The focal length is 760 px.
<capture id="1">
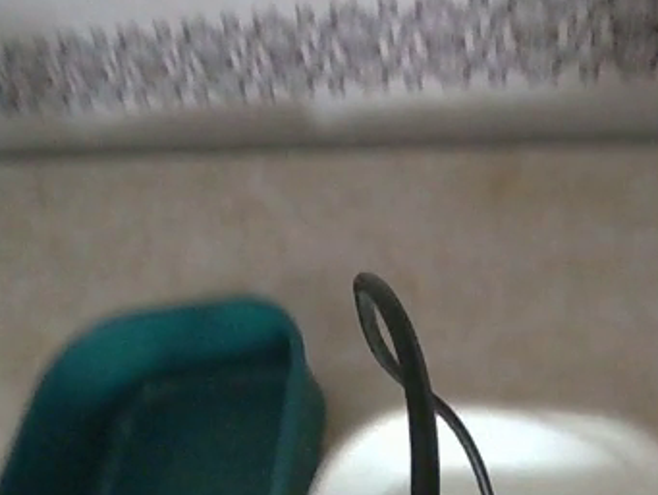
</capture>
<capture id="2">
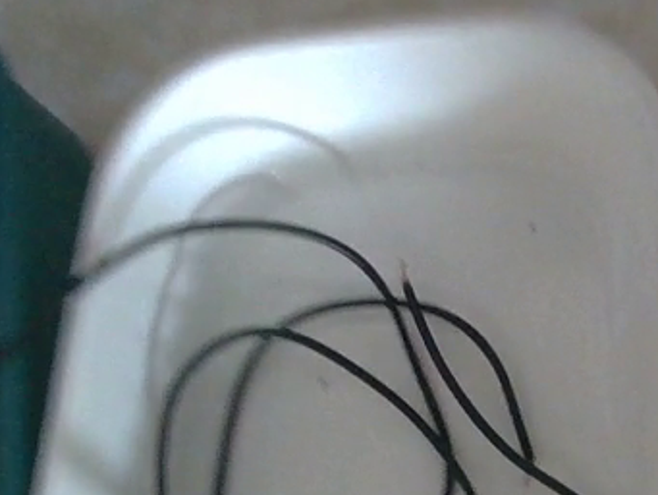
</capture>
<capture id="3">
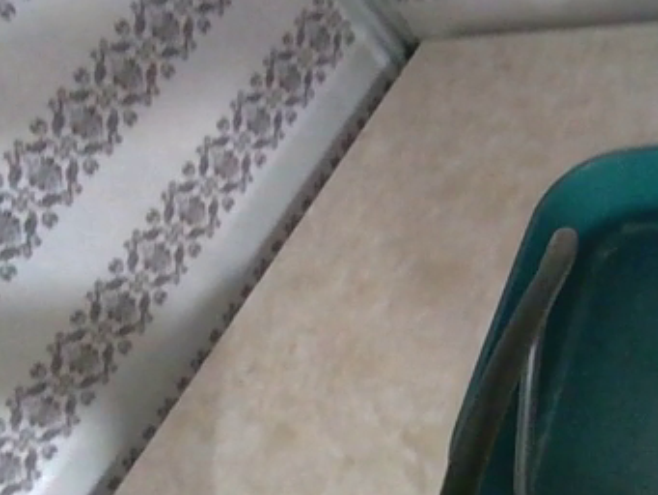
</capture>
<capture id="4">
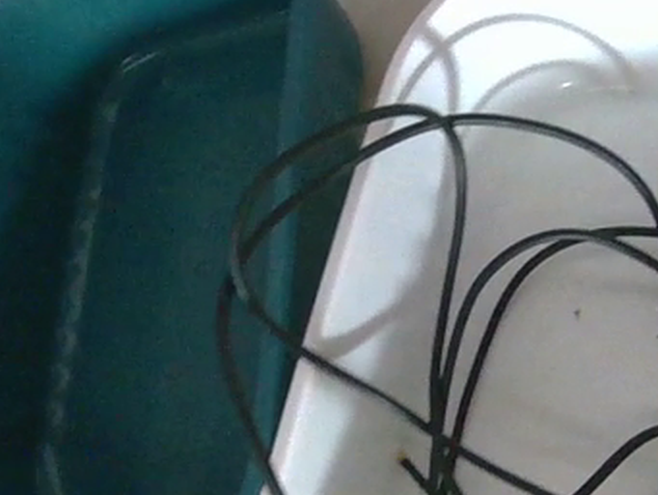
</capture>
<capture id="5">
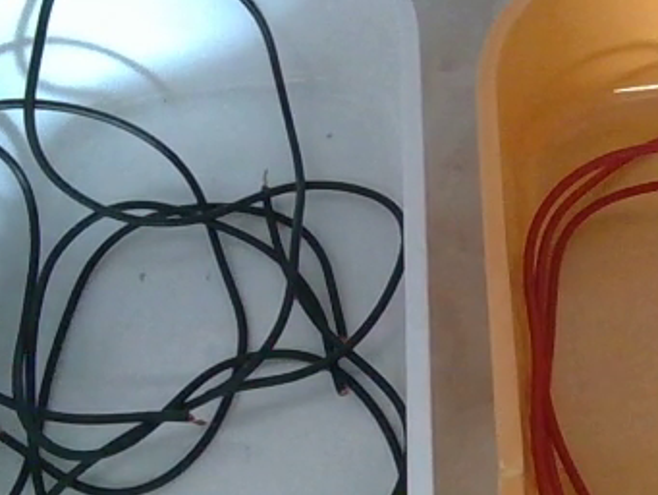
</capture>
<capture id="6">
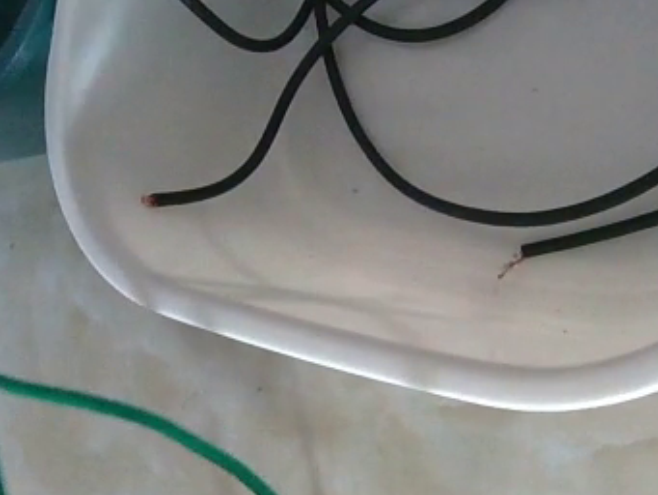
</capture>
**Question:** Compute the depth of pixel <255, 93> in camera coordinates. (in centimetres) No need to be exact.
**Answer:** 21

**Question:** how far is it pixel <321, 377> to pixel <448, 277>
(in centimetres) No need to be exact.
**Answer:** 5

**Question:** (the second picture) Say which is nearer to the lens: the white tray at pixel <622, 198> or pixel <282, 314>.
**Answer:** white tray at pixel <622, 198>

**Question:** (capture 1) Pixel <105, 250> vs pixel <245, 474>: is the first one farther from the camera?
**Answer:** yep

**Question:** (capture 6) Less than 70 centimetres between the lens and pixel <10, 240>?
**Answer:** yep

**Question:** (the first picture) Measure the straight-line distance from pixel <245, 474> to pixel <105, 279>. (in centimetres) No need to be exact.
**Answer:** 22

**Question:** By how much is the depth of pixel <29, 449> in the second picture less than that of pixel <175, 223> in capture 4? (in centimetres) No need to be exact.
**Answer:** 11

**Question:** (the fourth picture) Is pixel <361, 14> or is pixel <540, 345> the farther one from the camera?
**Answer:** pixel <361, 14>

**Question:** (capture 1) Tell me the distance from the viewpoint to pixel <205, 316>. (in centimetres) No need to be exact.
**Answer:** 43

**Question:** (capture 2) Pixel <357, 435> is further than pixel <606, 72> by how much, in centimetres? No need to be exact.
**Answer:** 5

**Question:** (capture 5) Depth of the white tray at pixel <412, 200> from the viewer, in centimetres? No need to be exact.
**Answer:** 20

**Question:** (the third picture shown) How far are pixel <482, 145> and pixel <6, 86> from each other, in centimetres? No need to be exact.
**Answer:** 41

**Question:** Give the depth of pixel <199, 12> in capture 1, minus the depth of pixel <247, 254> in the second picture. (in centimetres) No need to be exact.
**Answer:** 27

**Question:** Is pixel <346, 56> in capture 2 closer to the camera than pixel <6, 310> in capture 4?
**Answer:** yep

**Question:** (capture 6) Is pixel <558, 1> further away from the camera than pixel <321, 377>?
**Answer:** nope

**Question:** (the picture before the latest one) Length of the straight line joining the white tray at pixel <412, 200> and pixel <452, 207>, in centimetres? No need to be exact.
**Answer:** 7

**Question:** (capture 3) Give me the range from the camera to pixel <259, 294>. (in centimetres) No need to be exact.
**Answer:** 75

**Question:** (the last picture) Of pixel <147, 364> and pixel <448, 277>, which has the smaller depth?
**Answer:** pixel <448, 277>

